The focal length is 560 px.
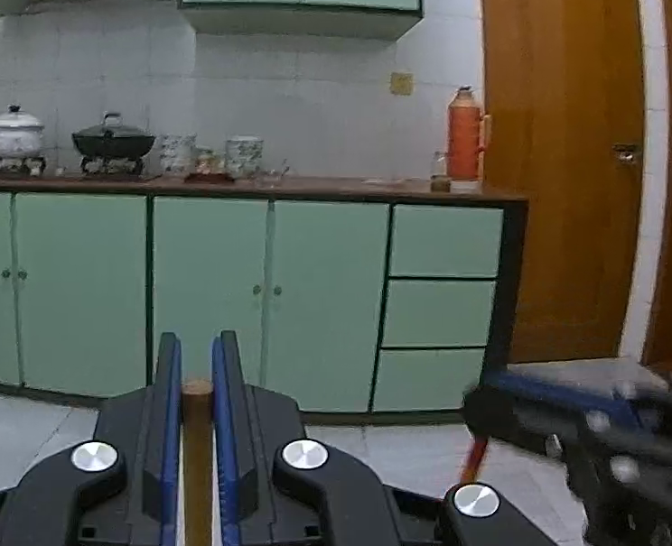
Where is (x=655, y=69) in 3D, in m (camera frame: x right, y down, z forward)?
(1.569, -0.857, 2.179)

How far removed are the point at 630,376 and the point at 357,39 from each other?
6.252 ft

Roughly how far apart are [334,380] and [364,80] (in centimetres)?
113.7

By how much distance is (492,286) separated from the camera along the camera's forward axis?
1760 millimetres

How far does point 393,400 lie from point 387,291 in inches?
14.96

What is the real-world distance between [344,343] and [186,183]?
2.293 ft

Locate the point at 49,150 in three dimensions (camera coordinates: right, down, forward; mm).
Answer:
(-1152, -491, 1990)

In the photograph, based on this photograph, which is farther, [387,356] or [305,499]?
[387,356]

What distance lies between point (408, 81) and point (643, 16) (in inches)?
50.41

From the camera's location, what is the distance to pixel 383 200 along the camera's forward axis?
5.425 ft

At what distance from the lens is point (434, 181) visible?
1745 millimetres

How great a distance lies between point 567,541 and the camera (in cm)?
124.3

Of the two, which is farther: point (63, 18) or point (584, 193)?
point (584, 193)

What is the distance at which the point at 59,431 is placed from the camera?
1.547 meters

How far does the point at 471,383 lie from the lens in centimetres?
183.5

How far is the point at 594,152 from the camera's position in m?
2.269

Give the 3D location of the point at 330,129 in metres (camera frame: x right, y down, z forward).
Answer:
(-0.013, -0.553, 2.113)

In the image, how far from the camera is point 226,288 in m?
1.666

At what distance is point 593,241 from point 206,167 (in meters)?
1.755

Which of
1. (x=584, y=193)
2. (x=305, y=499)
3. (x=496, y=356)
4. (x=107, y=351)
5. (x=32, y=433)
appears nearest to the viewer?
(x=305, y=499)

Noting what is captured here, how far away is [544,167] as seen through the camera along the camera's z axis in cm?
225.2

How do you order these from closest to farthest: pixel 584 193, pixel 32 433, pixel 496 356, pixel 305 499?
1. pixel 305 499
2. pixel 32 433
3. pixel 496 356
4. pixel 584 193
